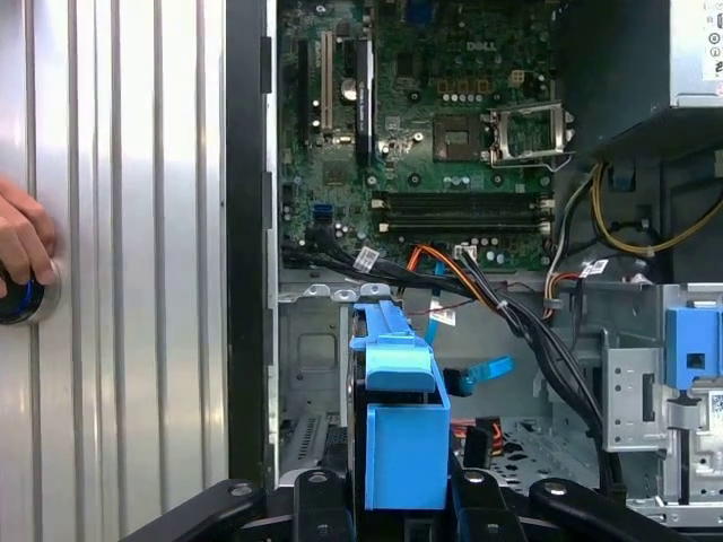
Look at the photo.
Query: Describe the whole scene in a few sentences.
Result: An open computer case fills most of the view, with a green motherboard near the top and bundles of cables running through the metal chassis. Black gripper fingers reach in from the bottom around a bright blue plastic piece. On the left is a ridged silvery metal surface, where someone's hand rests on a dark round object.
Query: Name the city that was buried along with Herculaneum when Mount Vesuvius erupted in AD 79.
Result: Pompeii was buried along with Herculaneum in that eruption.
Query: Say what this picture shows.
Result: A gripper with black fingers holds a blue plastic part over an open desktop computer case, with a person's hand visible at the left edge.
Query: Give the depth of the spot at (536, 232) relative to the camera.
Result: ~40.0 cm
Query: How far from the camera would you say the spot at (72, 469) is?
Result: ~41.8 cm
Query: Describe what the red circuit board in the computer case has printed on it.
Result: The circuit board is green, not red, and it has the word DELL printed on it.
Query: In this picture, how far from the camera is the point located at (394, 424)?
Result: ~11.1 cm
